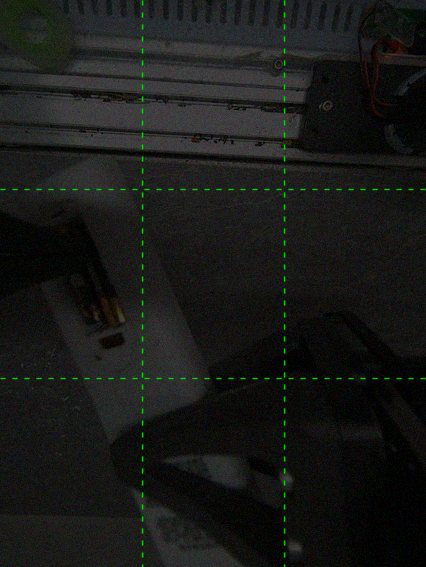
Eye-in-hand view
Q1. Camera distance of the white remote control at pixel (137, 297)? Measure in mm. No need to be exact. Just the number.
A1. 89

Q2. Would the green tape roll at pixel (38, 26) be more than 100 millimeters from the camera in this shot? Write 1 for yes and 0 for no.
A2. 1

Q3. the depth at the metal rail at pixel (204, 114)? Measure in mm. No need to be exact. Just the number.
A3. 208

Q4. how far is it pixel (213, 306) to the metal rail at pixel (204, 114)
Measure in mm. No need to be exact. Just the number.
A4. 214

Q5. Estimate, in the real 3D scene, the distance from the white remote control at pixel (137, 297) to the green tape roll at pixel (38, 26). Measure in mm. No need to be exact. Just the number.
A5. 255

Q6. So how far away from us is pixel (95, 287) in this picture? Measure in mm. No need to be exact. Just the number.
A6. 91

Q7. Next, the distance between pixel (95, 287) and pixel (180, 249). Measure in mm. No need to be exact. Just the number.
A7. 187

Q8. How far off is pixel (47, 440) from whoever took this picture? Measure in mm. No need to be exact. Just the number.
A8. 440

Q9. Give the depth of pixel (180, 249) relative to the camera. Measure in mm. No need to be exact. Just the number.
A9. 273

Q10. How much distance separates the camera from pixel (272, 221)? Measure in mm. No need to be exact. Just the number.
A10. 259

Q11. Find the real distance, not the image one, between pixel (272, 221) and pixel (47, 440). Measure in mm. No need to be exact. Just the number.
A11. 500

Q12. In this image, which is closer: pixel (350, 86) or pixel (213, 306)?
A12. pixel (350, 86)

